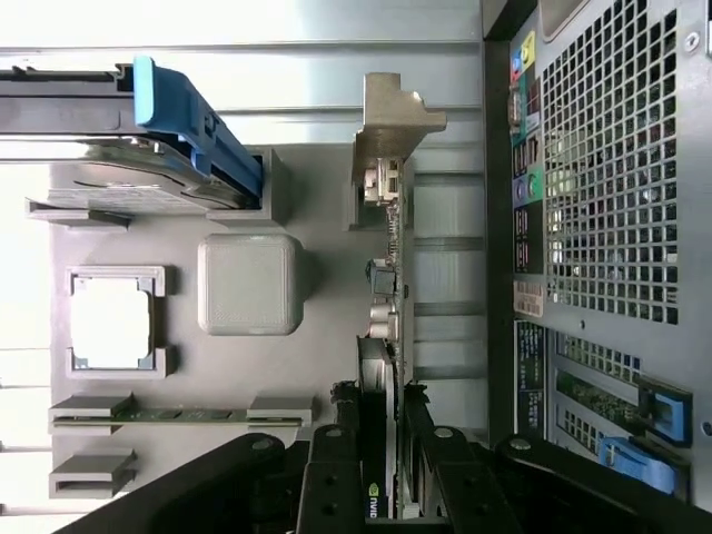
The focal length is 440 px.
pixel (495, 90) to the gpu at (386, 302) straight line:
16.2 cm.
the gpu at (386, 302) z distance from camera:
15.7 cm.
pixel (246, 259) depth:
12.2 cm.
